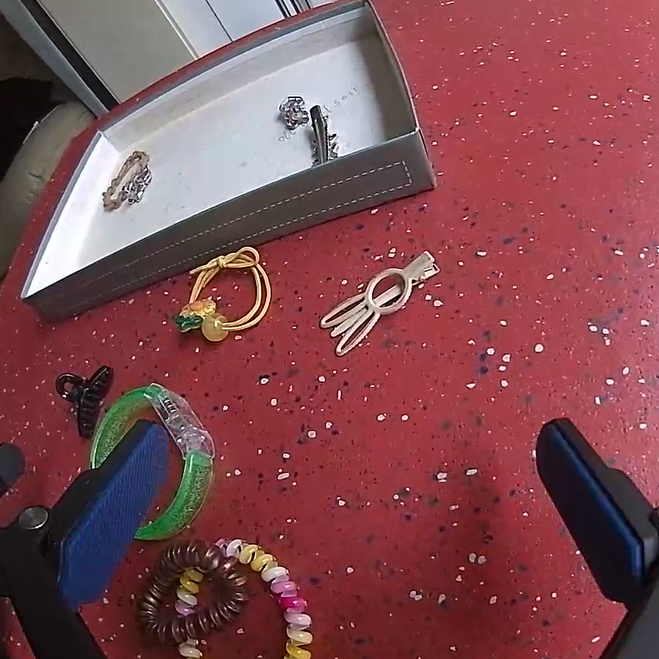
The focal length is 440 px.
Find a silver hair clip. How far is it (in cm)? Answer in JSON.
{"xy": [353, 316], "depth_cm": 18.6}
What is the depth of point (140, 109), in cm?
35.6
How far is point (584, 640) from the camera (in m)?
0.09
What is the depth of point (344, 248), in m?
0.21
